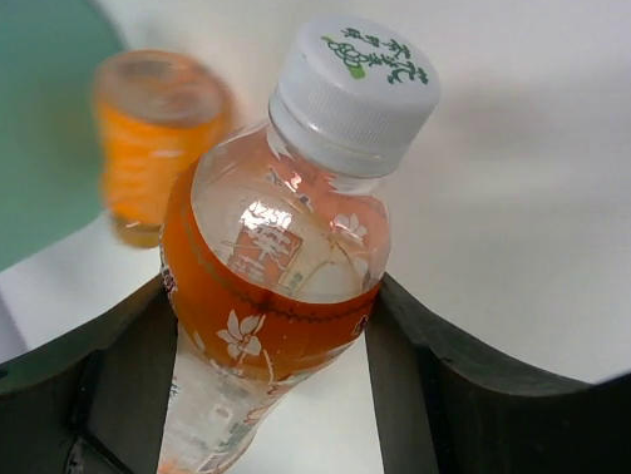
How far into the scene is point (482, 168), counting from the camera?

Estimated at 19.2 cm.

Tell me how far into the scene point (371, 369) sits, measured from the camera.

The depth is 13.5 cm.

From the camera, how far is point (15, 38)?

Approximately 23.9 cm.

